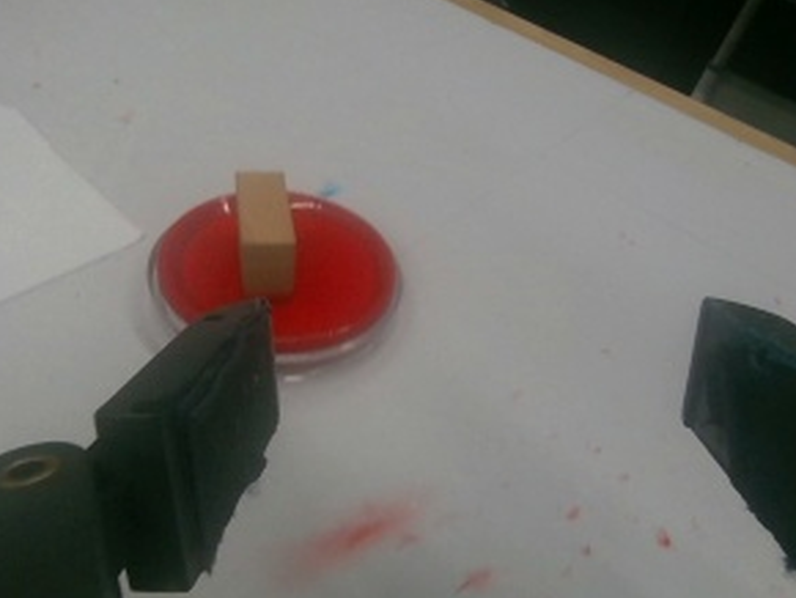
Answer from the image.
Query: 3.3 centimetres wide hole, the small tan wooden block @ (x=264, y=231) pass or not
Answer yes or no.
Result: yes
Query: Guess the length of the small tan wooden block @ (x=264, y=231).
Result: 3.9 centimetres
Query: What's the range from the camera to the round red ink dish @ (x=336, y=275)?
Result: 19.9 centimetres
